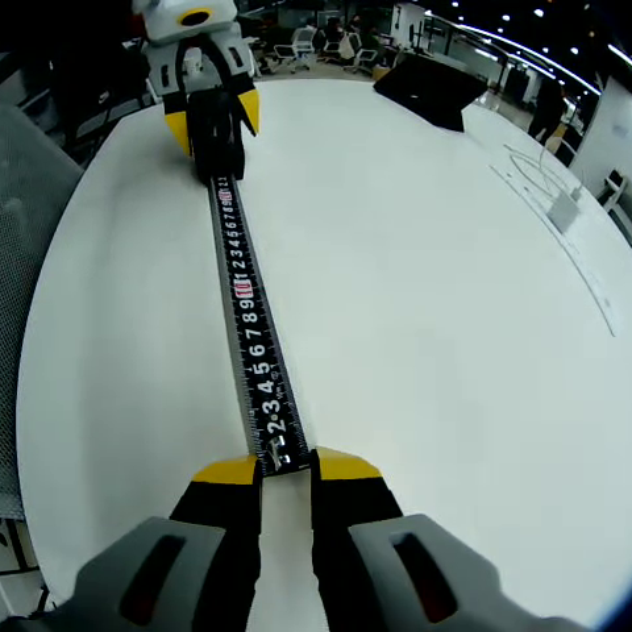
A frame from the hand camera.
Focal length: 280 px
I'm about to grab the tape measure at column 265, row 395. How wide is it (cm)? Close to 2.5 centimetres.
